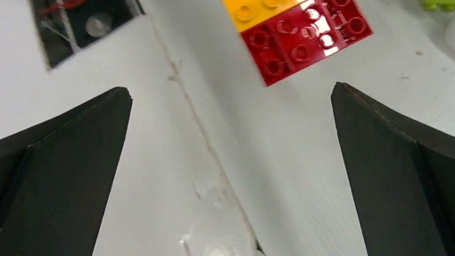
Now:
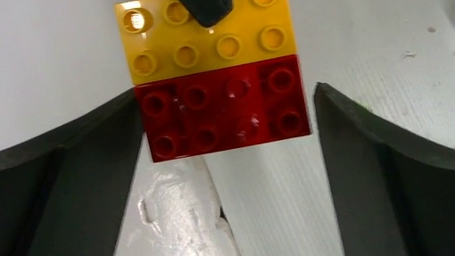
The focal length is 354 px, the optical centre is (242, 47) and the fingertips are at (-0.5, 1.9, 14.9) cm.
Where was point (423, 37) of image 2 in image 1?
[413, 60]
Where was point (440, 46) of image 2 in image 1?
[430, 66]
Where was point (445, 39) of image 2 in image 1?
[433, 59]
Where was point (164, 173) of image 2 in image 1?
[201, 215]
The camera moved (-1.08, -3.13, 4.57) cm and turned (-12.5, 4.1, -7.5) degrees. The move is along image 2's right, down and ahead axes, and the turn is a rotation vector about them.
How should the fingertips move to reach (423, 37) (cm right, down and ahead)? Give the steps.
Same point in image 1: (413, 60)
Lens distortion: small
Without the rotation = (413, 60) rotated by (12.5, -4.1, 7.5) degrees = (386, 3)
Shift in x = 386 - 423 = -37 px
Pixels from centre = 386 - 242 = 144 px
Depth = (focal length × move right - pixels from centre × move ahead) / shift = (354 × (-1.08) - 144 × 4.57) / (-37) = (-382.32 - 658.08) / (-37) = -1040.4 / (-37) = 28.1 cm
Right of the camera ≈ 14.5 cm
Down from the camera ≈ -0.7 cm
Offset = (right, down, depth) - fingertips = (14.5, -0.7, 28.1) - (-0.5, 1.9, 14.9) = (15.0, -2.6, 13.2) cm
Is that point where the fingertips would close? no
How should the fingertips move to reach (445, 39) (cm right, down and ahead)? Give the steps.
Same point in image 1: (433, 59)
Lens distortion: small
Without the rotation = (433, 59) rotated by (12.5, -4.1, 7.5) degrees = (405, 5)
Shift in x = 405 - 445 = -40 px
Pixels from centre = 405 - 242 = 163 px
Depth = (focal length × move right - pixels from centre × move ahead) / shift = (354 × (-1.08) - 163 × 4.57) / (-40) = (-382.32 - 744.91) / (-40) = -1127.23 / (-40) = 28.2 cm
Right of the camera ≈ 16.4 cm
Down from the camera ≈ -0.6 cm
Offset = (right, down, depth) - fingertips = (16.4, -0.6, 28.2) - (-0.5, 1.9, 14.9) = (16.9, -2.5, 13.3) cm
Is that point where the fingertips would close? no
